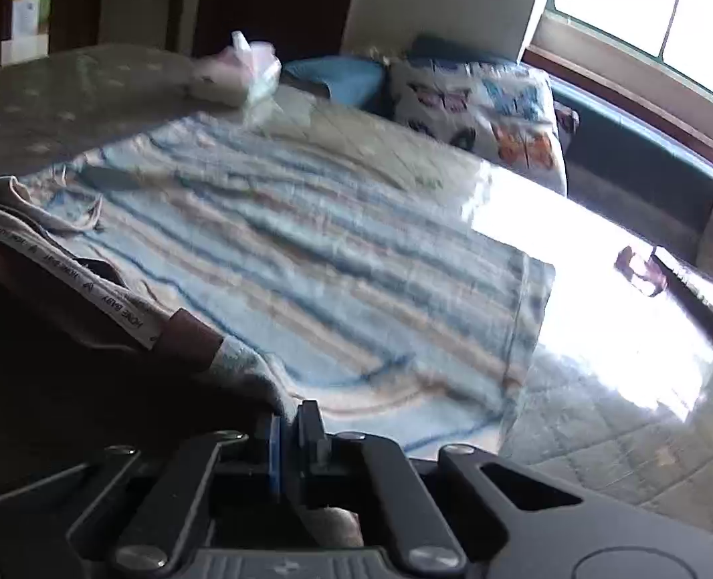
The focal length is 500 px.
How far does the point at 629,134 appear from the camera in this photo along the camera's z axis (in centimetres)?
164.2

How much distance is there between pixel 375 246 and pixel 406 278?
0.044 meters

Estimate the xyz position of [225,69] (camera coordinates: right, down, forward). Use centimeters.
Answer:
(-16.5, -29.2, 59.1)

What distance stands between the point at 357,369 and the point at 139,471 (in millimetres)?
215

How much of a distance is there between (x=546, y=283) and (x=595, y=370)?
0.110 m

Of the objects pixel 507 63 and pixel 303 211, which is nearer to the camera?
pixel 303 211

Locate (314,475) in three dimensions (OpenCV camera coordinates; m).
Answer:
(-0.007, 0.036, 0.090)

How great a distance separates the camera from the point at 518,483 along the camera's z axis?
8.1cm

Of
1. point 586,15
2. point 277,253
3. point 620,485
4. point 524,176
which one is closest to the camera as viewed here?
point 620,485

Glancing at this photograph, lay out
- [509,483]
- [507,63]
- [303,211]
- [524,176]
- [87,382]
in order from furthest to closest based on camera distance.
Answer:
[507,63] → [524,176] → [303,211] → [87,382] → [509,483]

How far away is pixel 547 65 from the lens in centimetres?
195.6

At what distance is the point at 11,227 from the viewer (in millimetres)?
178

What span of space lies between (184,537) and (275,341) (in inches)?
9.22

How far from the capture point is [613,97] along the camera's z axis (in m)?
1.898

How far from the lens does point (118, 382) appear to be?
0.235 m

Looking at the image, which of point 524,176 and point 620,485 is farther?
point 524,176

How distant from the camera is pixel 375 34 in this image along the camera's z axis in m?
2.009

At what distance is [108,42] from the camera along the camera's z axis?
8.372 feet

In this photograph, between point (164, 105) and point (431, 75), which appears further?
point (431, 75)

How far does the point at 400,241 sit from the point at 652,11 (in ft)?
8.739

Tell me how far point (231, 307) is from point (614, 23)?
2776 millimetres

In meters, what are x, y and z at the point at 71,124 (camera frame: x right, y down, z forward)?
(-0.316, -0.190, 0.471)

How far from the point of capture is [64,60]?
678 millimetres
